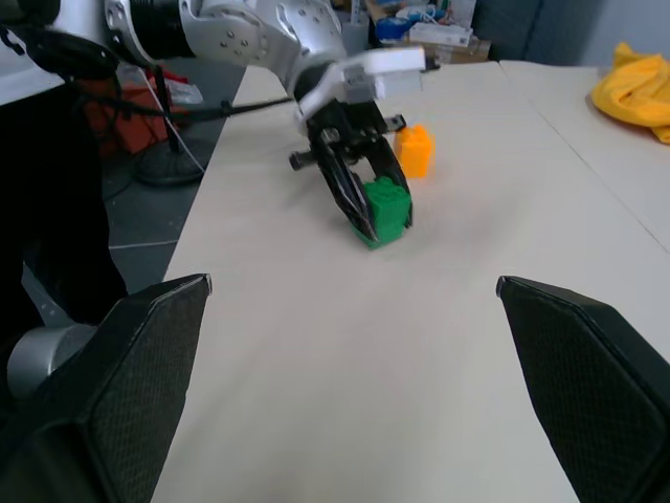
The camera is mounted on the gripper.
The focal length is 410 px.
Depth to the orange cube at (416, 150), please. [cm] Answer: Approximately 37.0 cm.
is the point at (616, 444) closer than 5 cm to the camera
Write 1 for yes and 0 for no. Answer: 0
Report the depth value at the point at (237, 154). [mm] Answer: 416 mm, roughly.
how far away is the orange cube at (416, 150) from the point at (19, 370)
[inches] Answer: 15.1 in
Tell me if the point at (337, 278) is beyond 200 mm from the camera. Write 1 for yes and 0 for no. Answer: 1
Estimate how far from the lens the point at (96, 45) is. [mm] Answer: 303 mm from the camera.
